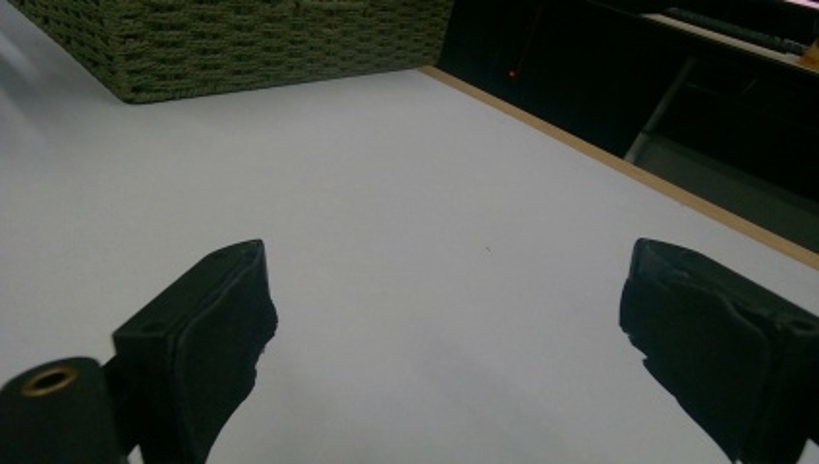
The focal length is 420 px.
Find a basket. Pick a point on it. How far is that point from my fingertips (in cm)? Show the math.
Where the fingertips would meet: at (442, 256), depth ≈ 11.2 cm
Basket: at (240, 43), depth ≈ 34.0 cm
Ahead = object depth − fingertip depth = 34.0 − 11.2 = 22.8 cm
Right of the fingertips ≈ -14.6 cm
Down from the fingertips ≈ -15.9 cm
Straight-line distance = √(ahead² + right² + down²) = √(22.8² + (-14.6)² + (-15.9)²) = 31.4 cm
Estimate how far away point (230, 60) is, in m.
0.341
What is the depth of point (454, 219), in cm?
28.6
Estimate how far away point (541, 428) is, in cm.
17.8
